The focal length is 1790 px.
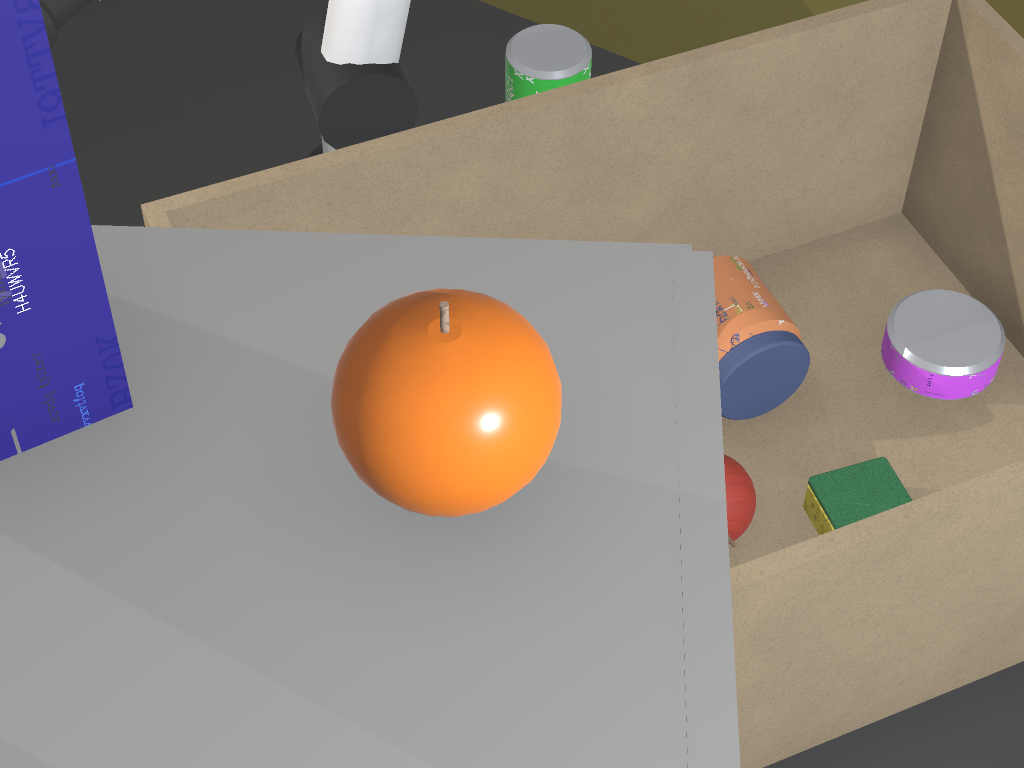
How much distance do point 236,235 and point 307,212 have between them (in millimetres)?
567

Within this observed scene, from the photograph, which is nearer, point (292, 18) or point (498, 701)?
point (498, 701)

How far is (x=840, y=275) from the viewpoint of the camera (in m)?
1.378

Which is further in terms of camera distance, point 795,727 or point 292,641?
point 795,727

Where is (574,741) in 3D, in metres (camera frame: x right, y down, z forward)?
(0.016, 0.094, 0.470)

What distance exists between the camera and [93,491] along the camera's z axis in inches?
20.58

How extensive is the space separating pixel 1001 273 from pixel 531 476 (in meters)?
0.898

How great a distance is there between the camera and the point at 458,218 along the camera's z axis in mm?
1218

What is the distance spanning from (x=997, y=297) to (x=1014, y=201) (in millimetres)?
88

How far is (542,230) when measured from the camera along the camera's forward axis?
4.141ft

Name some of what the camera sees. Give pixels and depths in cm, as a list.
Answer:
- can (942, 344): 128.5 cm

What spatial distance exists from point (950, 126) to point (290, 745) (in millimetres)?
976

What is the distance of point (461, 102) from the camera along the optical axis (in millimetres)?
1513

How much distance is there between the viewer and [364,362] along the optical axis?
0.486 metres

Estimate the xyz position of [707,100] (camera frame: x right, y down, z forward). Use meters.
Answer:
(0.135, -0.196, 1.238)

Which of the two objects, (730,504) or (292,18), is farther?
(292,18)

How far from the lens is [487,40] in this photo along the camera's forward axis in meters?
1.568

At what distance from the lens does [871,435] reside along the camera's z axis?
1.274 metres
